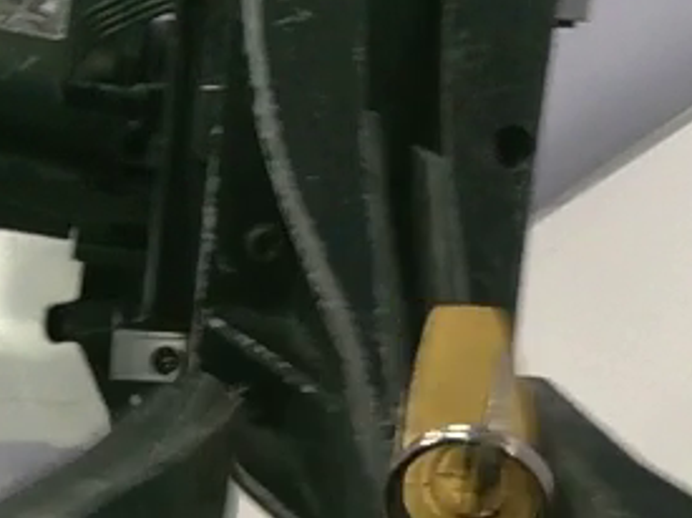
quick q: pixel x=169, y=438 under 20 centimetres from the cam? yes
depth from camera for pixel x=182, y=292
I need it in centimeters. about 21 centimetres
If you stretched a string from pixel x=413, y=232 straight to pixel x=182, y=292, how long would it be in centimeters? about 6 centimetres
